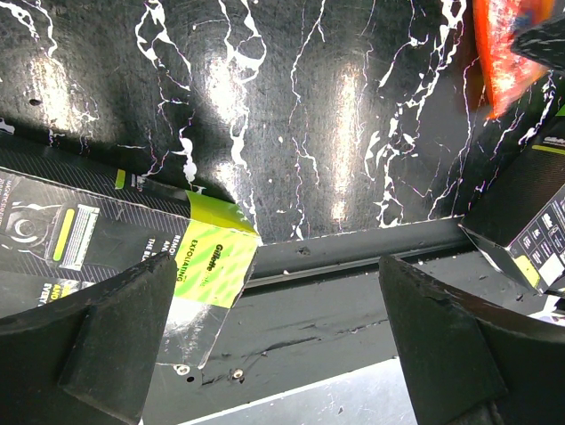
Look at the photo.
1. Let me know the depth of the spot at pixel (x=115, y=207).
It's about 16.8 cm away.
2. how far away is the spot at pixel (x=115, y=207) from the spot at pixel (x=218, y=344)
Approximately 16.4 cm.
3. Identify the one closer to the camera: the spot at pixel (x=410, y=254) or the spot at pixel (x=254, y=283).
The spot at pixel (x=254, y=283), by the look of it.
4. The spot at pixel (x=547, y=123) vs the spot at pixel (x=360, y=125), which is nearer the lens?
The spot at pixel (x=360, y=125) is the nearer one.
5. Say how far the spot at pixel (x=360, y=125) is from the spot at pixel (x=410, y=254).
Around 14.7 cm, point to point.
